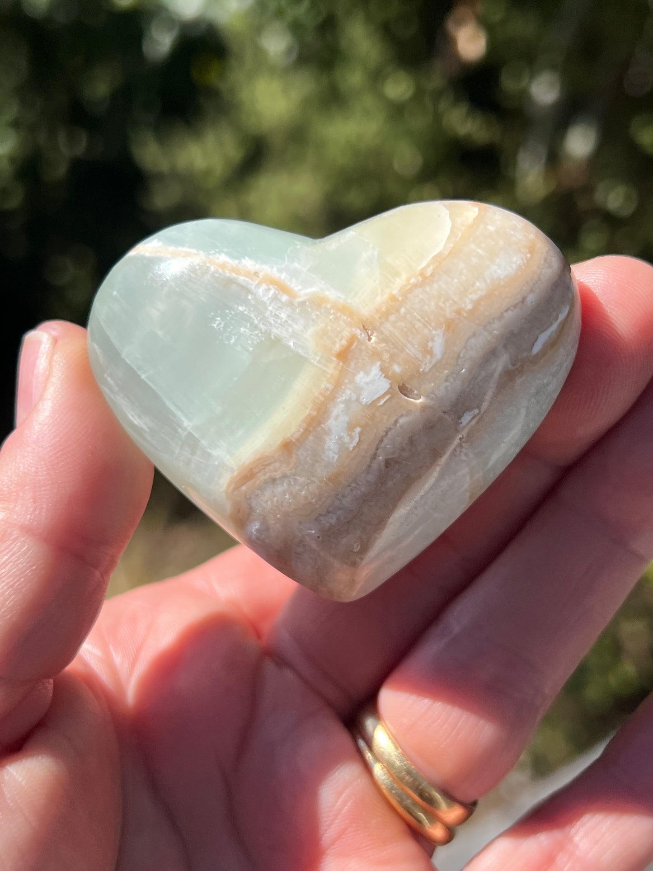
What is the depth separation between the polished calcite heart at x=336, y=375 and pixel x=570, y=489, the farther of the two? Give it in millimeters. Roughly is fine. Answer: 21 millimetres.
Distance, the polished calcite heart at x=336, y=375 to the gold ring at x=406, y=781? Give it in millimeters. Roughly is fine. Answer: 57 millimetres.
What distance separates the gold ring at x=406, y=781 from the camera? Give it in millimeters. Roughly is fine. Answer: 141 millimetres.
